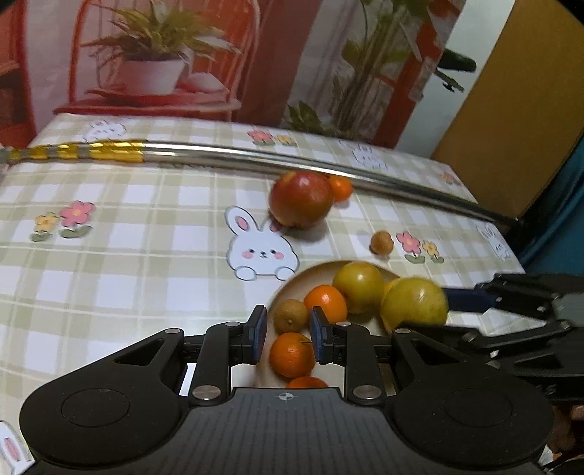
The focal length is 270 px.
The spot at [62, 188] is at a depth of 24 cm.
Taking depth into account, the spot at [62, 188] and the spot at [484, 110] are 85 cm apart.
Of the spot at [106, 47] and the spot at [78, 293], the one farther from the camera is the spot at [106, 47].
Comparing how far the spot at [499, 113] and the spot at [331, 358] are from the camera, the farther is the spot at [499, 113].
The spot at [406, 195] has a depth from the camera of 40 cm.
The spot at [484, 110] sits 48 cm from the camera.
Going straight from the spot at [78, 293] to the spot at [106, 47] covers 52 cm.
